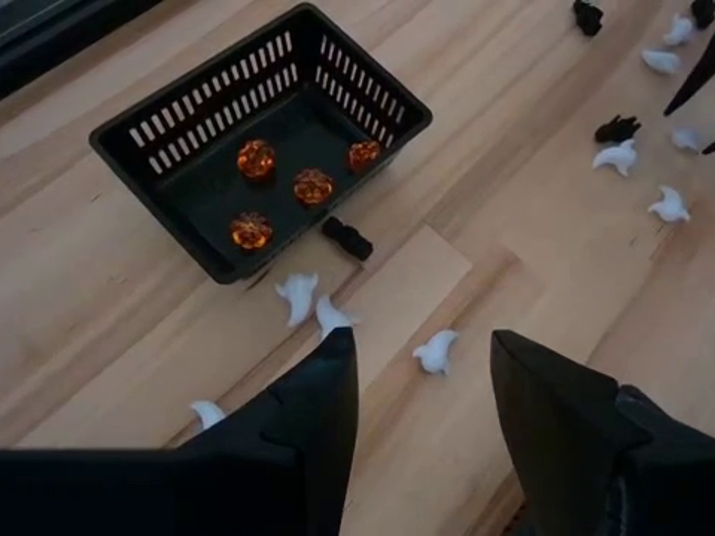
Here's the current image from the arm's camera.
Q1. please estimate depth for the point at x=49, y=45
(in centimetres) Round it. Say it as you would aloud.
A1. Thirty-two centimetres.

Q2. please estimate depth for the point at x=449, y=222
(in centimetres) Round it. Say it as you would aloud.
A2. Thirty-two centimetres.

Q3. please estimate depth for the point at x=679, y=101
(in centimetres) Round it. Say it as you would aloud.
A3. Thirty-three centimetres.

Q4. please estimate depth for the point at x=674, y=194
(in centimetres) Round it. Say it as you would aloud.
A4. Thirty-three centimetres.

